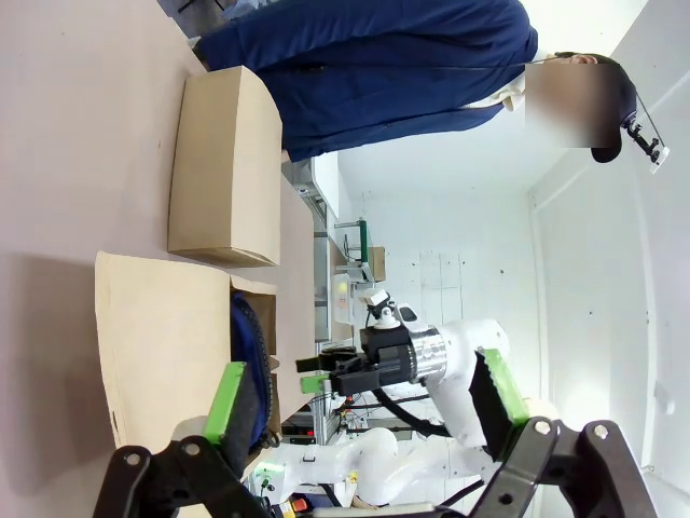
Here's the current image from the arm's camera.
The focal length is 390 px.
Measured from the camera, the box near (163, 344) is 29 cm away.
Of the point at (616, 499) and the point at (222, 154), the one farther from the camera is the point at (222, 154).
From where the picture was taken, the point at (469, 29) is about 59 cm away.
With the point at (232, 452) set to zero depth, the point at (416, 367) sits at 45 cm.
Looking through the camera, the point at (421, 270) is about 379 cm away.
Measured from the camera, the point at (443, 210) is 385 cm away.
